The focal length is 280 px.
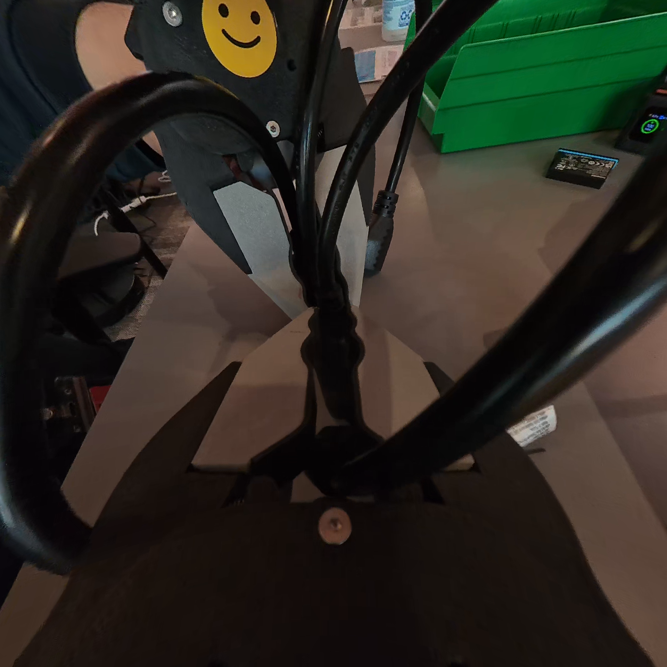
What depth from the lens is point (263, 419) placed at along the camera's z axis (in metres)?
0.074

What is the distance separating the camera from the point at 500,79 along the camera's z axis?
295 millimetres

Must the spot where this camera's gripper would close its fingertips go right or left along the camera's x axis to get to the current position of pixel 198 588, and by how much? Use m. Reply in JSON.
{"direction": "left", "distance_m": 0.020}

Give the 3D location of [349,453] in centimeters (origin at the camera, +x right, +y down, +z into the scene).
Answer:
(0.7, 5.1, 11.9)

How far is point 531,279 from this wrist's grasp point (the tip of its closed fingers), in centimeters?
18.5

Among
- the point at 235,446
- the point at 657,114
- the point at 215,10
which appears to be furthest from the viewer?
the point at 657,114

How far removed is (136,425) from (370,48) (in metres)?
0.912

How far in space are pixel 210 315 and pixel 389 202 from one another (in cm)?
17.7

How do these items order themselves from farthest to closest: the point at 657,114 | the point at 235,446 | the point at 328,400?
the point at 657,114 → the point at 328,400 → the point at 235,446

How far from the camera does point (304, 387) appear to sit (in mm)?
84

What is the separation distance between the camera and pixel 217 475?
6.2 centimetres

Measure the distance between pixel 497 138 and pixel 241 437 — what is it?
1.471 feet

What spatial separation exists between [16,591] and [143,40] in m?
0.265

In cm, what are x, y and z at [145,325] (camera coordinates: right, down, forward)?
(-16.7, -0.7, 24.9)

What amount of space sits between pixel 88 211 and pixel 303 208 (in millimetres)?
2301

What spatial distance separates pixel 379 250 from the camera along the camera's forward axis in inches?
9.19

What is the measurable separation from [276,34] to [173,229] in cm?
194.2

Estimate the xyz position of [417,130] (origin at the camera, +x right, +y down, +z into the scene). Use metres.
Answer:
(0.122, -0.296, 0.408)

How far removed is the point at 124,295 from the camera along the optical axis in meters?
1.310

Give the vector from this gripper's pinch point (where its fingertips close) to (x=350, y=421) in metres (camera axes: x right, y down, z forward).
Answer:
(0.011, 0.071, 0.027)

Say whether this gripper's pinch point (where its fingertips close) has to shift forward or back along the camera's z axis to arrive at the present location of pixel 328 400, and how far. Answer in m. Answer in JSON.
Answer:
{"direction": "forward", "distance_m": 0.029}

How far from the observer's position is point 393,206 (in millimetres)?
216

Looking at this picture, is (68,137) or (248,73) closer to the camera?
(68,137)

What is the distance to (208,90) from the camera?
0.072 metres

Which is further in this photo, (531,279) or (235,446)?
(531,279)

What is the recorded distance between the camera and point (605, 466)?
153 mm

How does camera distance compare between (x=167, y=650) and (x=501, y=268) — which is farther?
(x=501, y=268)
